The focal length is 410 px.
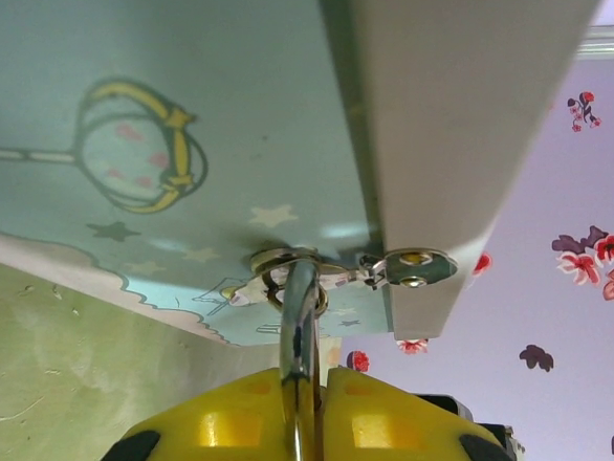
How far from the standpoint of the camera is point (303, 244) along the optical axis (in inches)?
3.02

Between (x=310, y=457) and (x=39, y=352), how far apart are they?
8.2 centimetres

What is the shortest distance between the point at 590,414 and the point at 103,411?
0.621 metres

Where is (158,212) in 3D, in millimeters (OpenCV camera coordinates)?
(-25, -3, 69)

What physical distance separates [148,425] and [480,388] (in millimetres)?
601

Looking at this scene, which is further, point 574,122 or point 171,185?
point 574,122

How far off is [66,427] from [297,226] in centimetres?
9.9

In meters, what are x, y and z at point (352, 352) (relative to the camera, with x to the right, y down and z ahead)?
(0.068, 0.183, 0.617)

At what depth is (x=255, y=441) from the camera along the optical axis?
7.0 cm

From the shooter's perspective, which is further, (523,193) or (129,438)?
(523,193)

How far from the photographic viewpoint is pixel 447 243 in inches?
2.86

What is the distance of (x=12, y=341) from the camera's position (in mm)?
98

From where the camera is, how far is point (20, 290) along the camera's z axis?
0.099 metres

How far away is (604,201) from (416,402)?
0.676 m

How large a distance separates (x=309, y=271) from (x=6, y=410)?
8.5 centimetres

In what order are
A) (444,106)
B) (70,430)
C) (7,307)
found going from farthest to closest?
(70,430), (7,307), (444,106)

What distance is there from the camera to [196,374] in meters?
0.186

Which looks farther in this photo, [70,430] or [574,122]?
[574,122]

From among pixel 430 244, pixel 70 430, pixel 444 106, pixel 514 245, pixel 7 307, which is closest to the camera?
pixel 444 106

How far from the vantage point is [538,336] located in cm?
57.1

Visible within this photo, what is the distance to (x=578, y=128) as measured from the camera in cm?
63.6

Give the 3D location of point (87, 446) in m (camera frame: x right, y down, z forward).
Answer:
(-0.068, 0.067, 0.124)

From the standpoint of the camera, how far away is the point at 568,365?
55.4 cm
